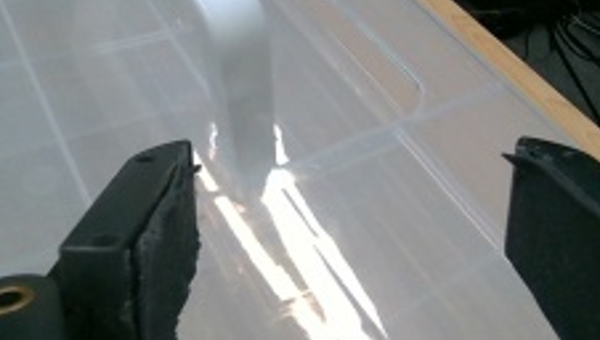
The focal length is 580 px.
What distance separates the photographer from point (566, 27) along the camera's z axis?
1.75m

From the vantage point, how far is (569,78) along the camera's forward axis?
1.59m

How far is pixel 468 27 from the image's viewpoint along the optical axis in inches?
20.67

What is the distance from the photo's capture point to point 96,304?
0.226 ft

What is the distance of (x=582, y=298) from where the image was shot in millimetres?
82
